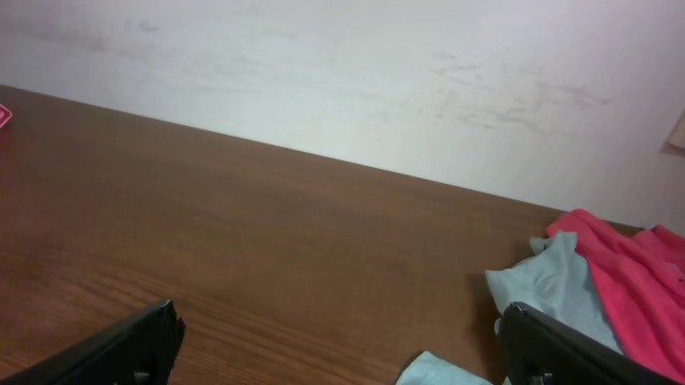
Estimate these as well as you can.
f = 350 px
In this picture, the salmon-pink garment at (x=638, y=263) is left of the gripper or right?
Right

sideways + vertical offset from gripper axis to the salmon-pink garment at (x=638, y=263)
Right 0.329 meters, down 0.159 meters

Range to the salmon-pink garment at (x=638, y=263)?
Approx. 0.380 meters

